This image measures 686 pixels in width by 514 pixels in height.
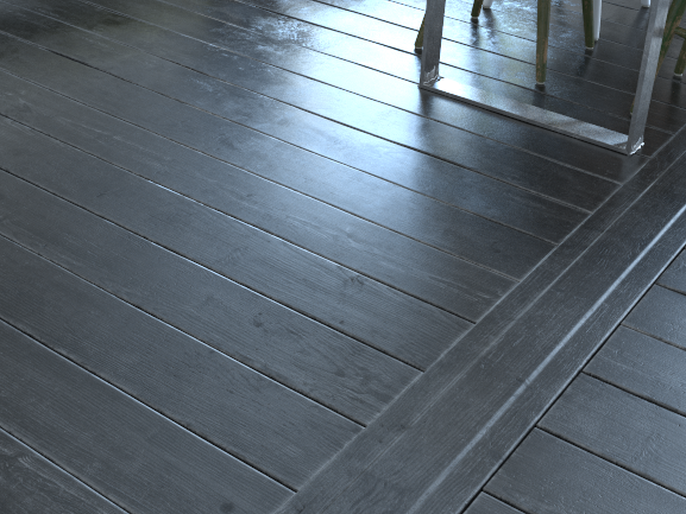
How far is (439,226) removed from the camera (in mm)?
2209

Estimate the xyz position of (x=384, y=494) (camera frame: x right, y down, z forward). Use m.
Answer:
(0.06, 0.34, 1.56)

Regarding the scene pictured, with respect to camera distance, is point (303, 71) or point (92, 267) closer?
point (92, 267)

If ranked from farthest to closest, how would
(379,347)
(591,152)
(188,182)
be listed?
1. (591,152)
2. (188,182)
3. (379,347)

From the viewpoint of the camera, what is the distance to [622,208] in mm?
2305

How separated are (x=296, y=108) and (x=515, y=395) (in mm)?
1168

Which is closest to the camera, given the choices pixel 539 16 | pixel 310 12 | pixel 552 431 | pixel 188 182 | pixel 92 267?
pixel 552 431

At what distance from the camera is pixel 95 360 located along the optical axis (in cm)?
179

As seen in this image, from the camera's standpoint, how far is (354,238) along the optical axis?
215 cm

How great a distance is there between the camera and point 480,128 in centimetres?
262

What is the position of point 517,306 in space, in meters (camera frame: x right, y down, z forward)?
(0.33, 0.09, 1.97)

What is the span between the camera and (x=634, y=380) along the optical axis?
1.81 metres

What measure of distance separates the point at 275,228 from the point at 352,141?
0.45 metres

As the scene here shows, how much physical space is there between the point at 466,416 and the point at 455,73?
1.44m

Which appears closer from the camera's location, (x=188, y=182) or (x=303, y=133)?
(x=188, y=182)

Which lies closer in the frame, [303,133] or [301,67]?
[303,133]

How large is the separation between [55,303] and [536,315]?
0.88 metres

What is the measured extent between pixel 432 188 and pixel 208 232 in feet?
1.73

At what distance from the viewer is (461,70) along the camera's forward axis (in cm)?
294

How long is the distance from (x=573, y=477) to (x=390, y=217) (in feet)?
2.57

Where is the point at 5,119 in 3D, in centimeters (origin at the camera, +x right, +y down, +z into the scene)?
(-82, -33, 253)

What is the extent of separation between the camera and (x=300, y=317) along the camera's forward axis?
1.92 m

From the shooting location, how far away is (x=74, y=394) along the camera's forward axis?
1.72 metres
